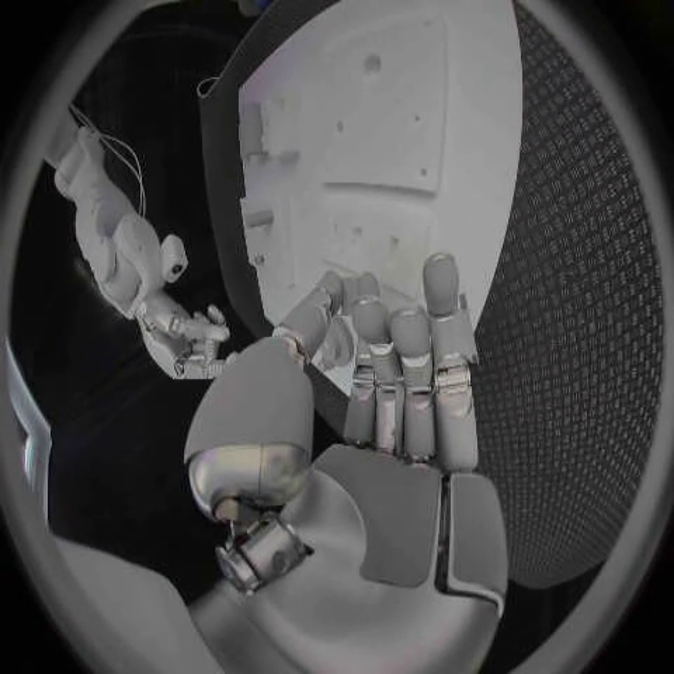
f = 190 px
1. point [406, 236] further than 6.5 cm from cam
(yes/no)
yes
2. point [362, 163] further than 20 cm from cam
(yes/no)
no
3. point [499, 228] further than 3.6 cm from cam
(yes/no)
yes
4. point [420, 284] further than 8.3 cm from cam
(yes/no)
yes
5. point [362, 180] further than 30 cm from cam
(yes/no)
no
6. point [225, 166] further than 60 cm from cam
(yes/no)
no
